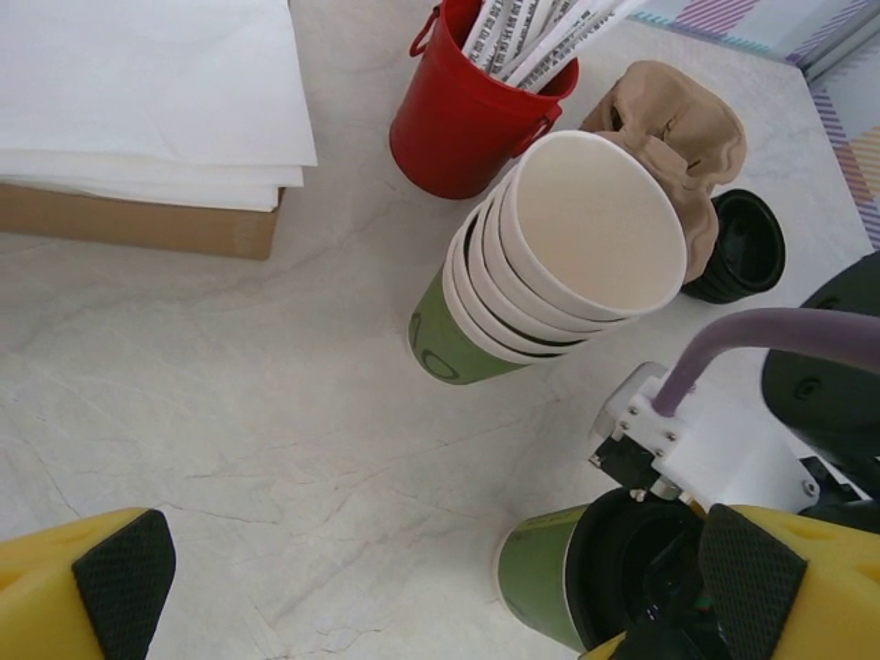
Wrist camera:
To bring the cup to the middle of the view, should the image content be dragged left or right?
Answer:
Left
If this photo were flipped vertically, which side would the box at pixel <222, 233> be on, left or right?
Answer:
Left
